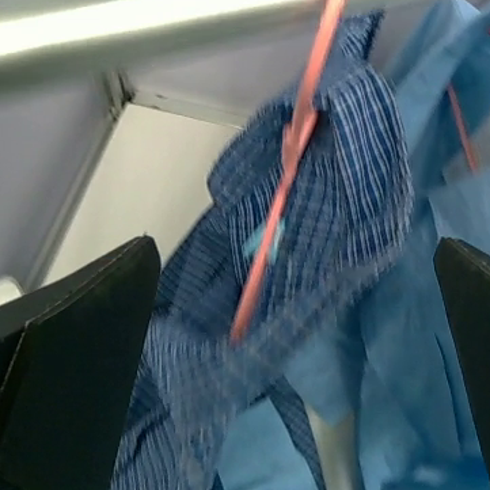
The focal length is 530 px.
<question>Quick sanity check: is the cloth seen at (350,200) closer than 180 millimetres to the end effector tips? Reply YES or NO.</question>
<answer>YES</answer>
